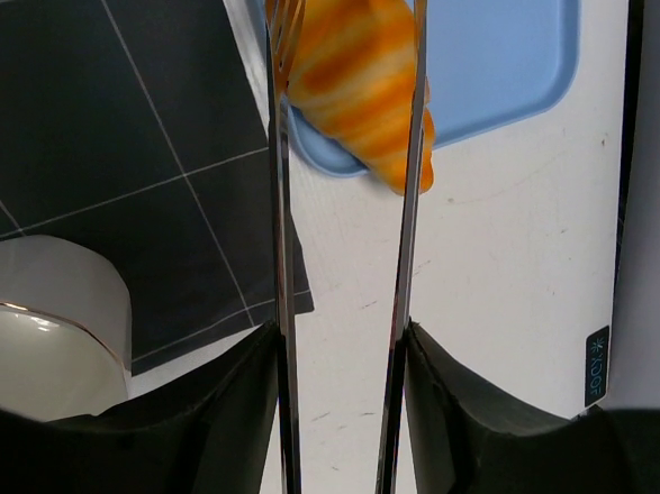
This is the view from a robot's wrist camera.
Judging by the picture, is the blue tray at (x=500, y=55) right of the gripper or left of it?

right

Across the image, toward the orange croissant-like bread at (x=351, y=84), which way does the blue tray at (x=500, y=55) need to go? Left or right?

left

